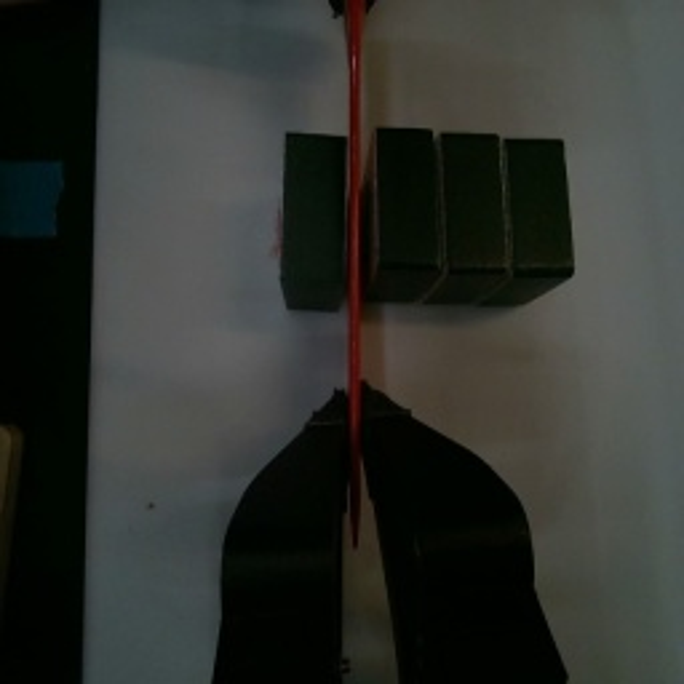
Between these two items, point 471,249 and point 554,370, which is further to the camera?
point 554,370

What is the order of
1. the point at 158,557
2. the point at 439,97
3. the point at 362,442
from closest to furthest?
1. the point at 362,442
2. the point at 158,557
3. the point at 439,97

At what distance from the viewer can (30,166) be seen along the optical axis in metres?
0.15

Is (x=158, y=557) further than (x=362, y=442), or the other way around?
(x=158, y=557)

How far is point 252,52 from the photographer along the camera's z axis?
159 millimetres

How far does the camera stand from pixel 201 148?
0.506ft

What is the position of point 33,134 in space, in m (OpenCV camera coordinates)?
(-0.115, -0.060, 0.152)

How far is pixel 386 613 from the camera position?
0.459 feet

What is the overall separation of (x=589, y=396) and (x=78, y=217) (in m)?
0.20

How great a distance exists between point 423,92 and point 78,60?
13.3cm

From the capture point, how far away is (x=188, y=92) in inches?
6.15

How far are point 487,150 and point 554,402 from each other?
0.07 metres

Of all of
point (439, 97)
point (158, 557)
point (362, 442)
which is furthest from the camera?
point (439, 97)

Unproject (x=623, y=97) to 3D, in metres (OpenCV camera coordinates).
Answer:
(0.114, -0.077, 0.165)

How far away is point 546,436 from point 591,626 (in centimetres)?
5.2

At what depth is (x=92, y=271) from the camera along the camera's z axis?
0.15 metres

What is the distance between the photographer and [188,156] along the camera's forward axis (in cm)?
15.4

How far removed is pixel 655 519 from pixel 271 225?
0.16m

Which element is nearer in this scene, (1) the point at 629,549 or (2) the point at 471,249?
(2) the point at 471,249

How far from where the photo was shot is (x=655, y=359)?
15.6 centimetres

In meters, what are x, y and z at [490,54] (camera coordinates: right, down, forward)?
(0.059, -0.089, 0.164)

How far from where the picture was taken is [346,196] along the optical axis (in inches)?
4.77
